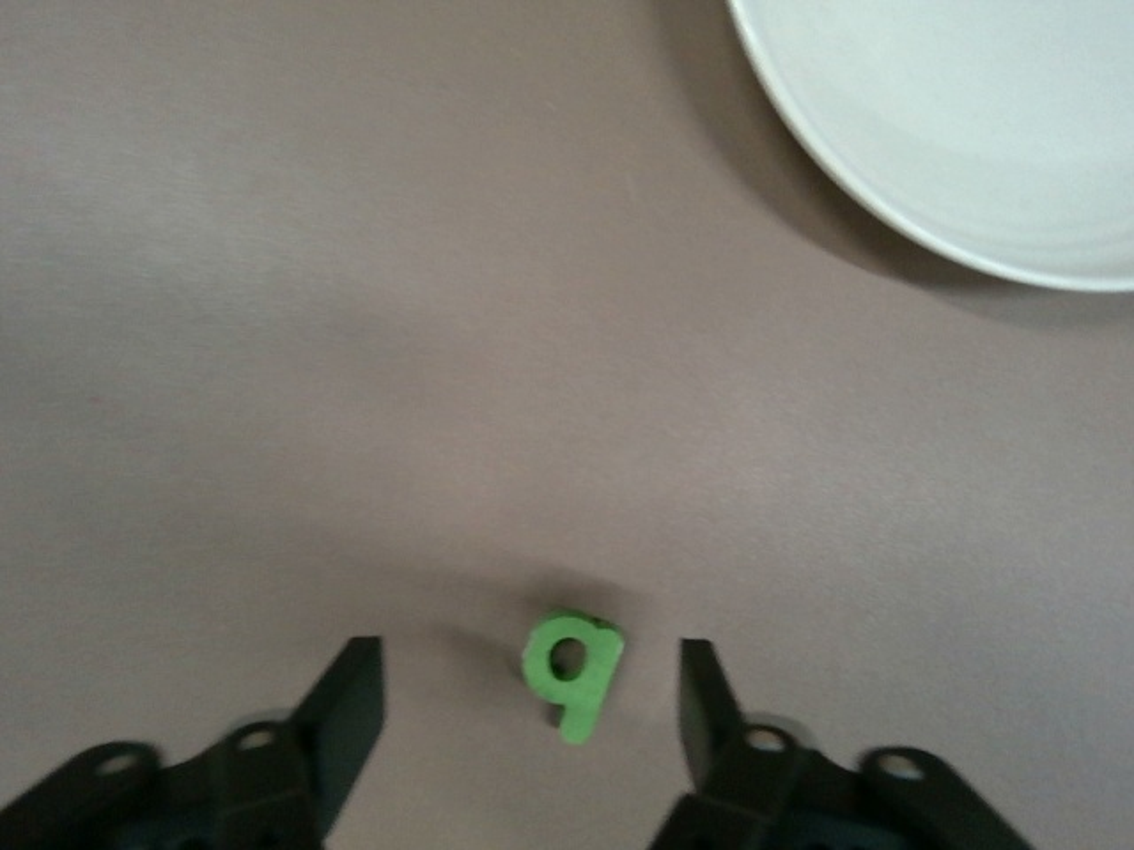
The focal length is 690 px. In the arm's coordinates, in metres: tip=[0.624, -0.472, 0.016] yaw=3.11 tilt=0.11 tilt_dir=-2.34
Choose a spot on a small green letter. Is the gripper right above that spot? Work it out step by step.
Small green letter: at (573, 689)
Spot straight below the gripper: (529, 672)
Gap right in the picture ≈ 0.011 m
Gap up in the picture ≈ -0.005 m
Picture right, in the arm's axes = (cos(yaw), sin(yaw)) = (cos(3.11), sin(3.11)) = (-1.000, 0.032)
Picture up, in the arm's axes = (-sin(yaw), cos(yaw)) = (-0.032, -1.000)
Move = gap right × picture right + gap up × picture up = 0.011 × (-1.000, 0.032) + (-0.005) × (-0.032, -1.000) = (-0.011, 0.005) m
New position = tip + move = (0.624, -0.472) + (-0.011, 0.005) = (0.613, -0.467) m
Length of the move = √((-0.011)² + 0.005²) = 0.012 m
Lined up (within 0.02 m)? 0.012 < 0.02, so yes
